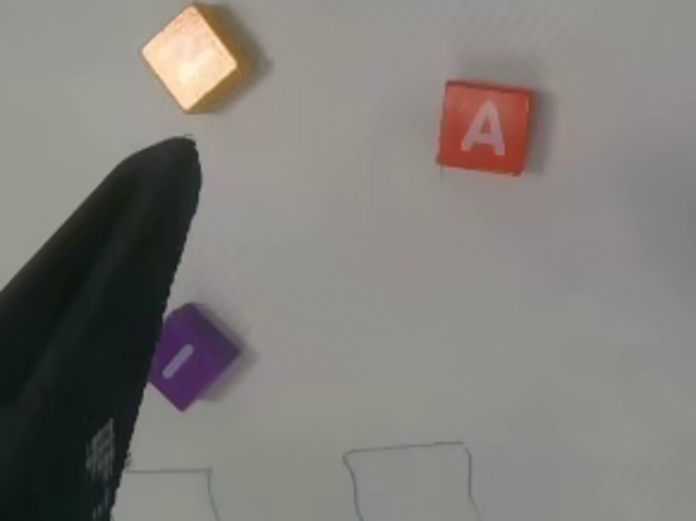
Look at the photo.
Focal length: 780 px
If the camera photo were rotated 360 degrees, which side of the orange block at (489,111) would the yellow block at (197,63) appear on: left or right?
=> left
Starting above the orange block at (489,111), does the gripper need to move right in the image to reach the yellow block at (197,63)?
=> no
